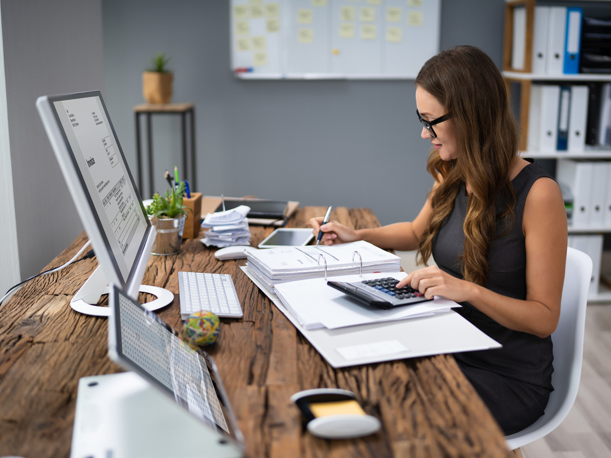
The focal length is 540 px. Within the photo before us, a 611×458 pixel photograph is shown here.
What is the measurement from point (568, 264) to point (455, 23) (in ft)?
8.50

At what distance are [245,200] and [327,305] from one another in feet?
3.59

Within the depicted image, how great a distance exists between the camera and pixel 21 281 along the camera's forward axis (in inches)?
56.4

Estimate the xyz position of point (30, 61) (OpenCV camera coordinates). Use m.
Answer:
(-0.74, -0.45, 1.46)

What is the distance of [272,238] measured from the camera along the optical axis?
5.36ft

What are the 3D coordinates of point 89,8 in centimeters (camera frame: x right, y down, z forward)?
(-76, -78, 192)

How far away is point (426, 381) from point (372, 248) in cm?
63

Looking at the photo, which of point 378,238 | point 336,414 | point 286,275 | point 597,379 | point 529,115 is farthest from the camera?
point 529,115

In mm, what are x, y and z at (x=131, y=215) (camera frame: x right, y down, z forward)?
(-373, -29, 1167)

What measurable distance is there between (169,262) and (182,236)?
0.17 metres

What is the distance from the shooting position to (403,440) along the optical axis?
2.21 ft

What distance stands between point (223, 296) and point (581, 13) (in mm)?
2841

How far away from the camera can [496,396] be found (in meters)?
1.15

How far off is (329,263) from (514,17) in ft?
9.15

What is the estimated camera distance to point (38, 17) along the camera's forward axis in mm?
1503

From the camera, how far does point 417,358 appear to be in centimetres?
89

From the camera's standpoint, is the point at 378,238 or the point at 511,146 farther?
the point at 378,238

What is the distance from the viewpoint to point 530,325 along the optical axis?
1.16 m

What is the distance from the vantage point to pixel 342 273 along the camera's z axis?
4.20 ft

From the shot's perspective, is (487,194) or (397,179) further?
(397,179)

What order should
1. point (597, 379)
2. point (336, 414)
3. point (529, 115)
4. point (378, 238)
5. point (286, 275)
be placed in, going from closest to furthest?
point (336, 414) < point (286, 275) < point (378, 238) < point (597, 379) < point (529, 115)

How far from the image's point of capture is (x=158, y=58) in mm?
3291

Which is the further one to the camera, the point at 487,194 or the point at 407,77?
the point at 407,77
